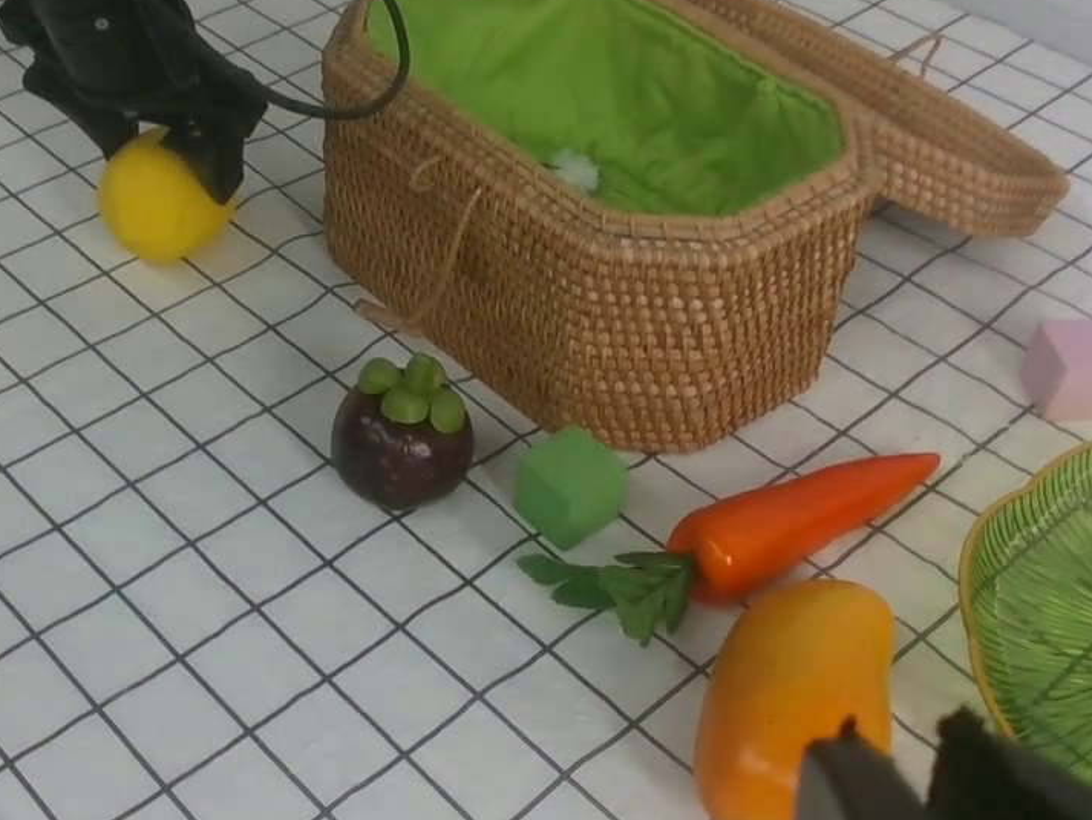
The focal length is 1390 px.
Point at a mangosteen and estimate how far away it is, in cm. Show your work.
Pixel: (400, 443)
Endpoints: (376, 359), (420, 505)
Size in the image = sqrt((420 - 376)**2 + (505 - 359)**2) = 152 px
True size ~ 6.7 cm
Depth = focal length * true size / size in the image = 1390 * 6.7 / 152 = 61.3 cm
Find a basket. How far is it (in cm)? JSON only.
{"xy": [957, 167], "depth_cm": 66.6}
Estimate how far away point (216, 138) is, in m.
0.668
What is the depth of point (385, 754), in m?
0.539
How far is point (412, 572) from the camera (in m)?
0.604
